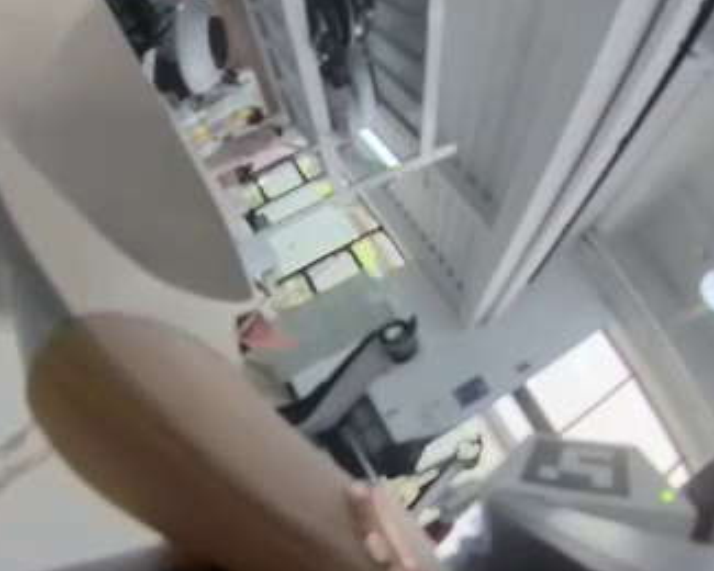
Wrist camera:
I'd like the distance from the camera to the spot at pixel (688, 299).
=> 3.52 m.
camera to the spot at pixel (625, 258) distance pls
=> 4.03 m.
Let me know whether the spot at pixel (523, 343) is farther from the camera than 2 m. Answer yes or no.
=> Yes.
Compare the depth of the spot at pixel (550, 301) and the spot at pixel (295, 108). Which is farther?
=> The spot at pixel (550, 301).
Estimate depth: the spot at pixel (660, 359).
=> 3.49 m.
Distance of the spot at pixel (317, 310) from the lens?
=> 4.19 m.
